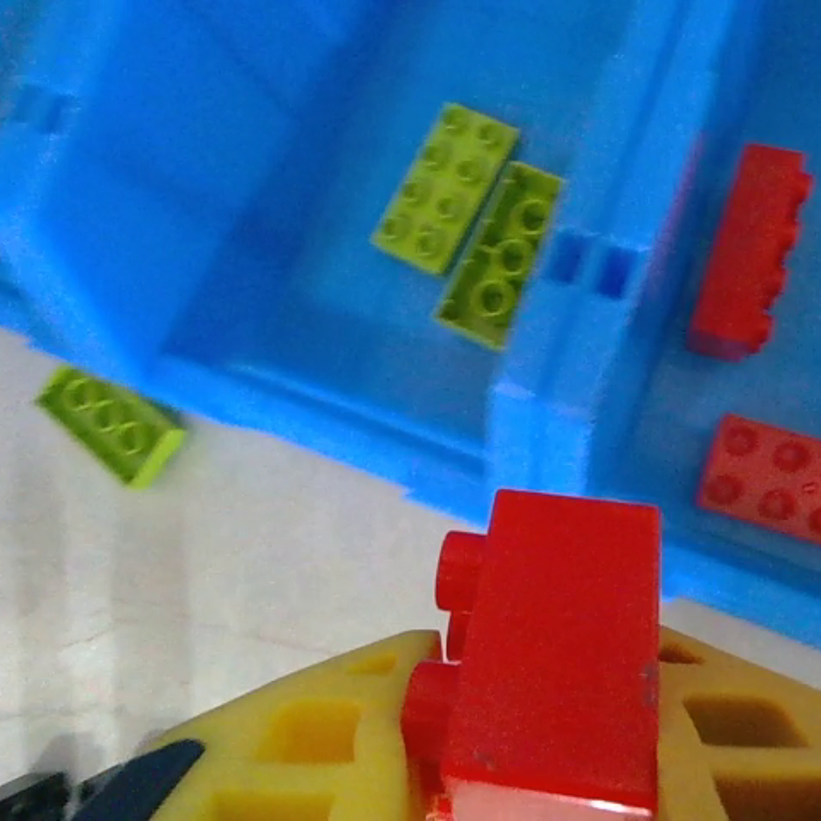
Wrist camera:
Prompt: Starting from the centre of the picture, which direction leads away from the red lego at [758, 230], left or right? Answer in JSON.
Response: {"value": "left"}

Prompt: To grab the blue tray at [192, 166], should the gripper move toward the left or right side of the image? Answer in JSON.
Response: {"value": "left"}

